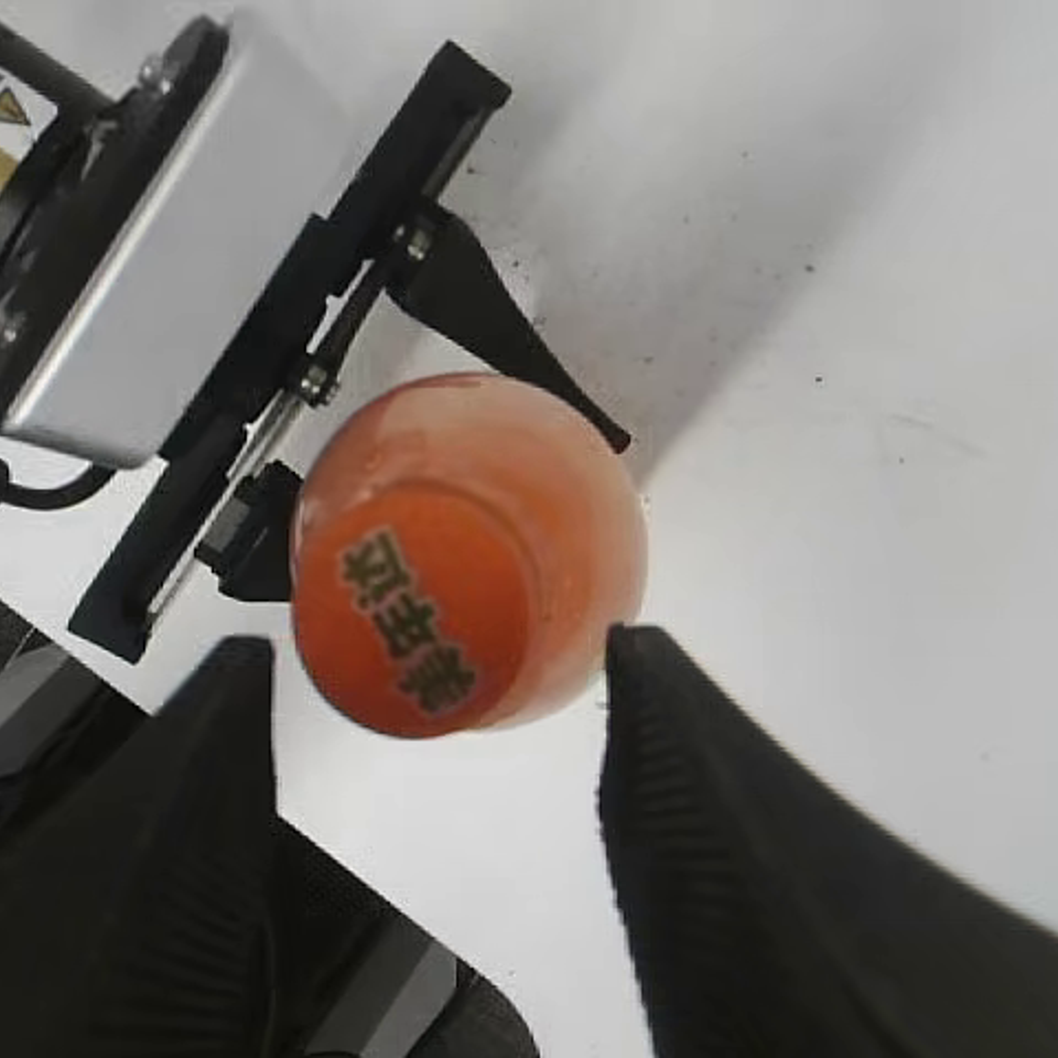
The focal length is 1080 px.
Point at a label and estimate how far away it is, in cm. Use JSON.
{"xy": [1, 120], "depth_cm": 21.5}
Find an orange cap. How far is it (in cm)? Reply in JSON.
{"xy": [413, 585], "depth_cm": 12.4}
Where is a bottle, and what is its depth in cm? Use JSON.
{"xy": [472, 530], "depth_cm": 12.4}
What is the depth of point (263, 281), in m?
0.171
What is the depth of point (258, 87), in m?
0.161
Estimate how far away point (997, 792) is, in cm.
35.1
